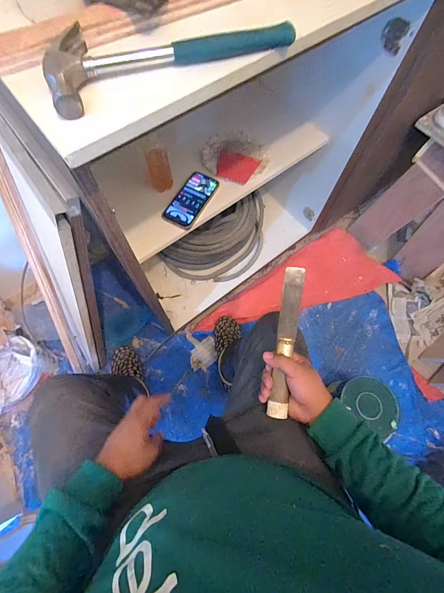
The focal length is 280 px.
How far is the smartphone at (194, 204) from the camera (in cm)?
72.2
